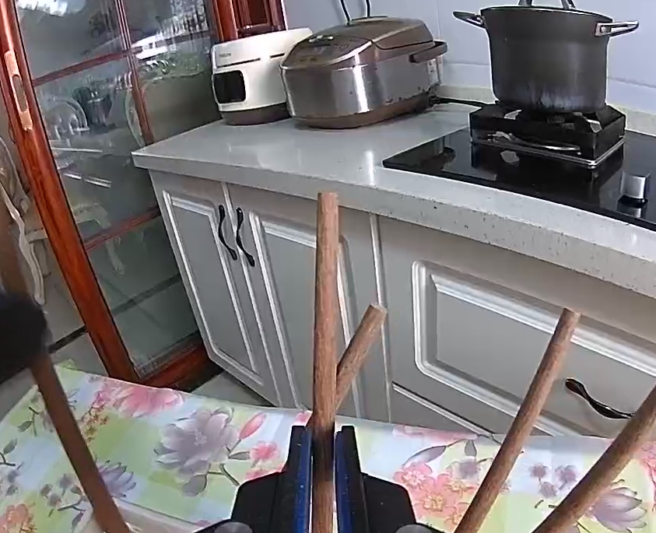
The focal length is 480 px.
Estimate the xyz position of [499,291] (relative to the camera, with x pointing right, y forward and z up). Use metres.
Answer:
(0.215, 0.574, -0.028)

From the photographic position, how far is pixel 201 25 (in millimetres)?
1374

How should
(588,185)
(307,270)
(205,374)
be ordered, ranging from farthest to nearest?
(205,374), (307,270), (588,185)

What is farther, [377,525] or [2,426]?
[2,426]

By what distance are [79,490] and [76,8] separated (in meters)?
1.265

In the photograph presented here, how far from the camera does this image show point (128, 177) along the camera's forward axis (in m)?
1.351

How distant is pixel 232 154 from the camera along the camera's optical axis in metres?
0.908

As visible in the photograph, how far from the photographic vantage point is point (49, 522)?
31.7 centimetres

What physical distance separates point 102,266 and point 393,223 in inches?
40.76

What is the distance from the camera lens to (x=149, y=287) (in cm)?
149.4

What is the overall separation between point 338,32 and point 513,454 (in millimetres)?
947

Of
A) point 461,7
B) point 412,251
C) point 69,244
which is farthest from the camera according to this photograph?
point 69,244

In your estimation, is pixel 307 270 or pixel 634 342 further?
pixel 307 270

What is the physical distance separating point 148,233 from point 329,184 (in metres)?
0.952

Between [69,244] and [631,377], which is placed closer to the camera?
[631,377]

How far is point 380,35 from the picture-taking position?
867 millimetres

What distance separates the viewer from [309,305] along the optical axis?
916 millimetres

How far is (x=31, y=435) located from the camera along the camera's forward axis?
0.416 meters

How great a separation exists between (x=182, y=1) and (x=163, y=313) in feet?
3.388

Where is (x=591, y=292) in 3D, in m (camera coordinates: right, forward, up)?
(0.286, 0.467, -0.022)

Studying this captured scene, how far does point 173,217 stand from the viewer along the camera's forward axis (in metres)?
1.205

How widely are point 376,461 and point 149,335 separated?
1338mm

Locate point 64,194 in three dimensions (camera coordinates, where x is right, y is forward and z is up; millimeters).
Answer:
(-712, 1164, 216)
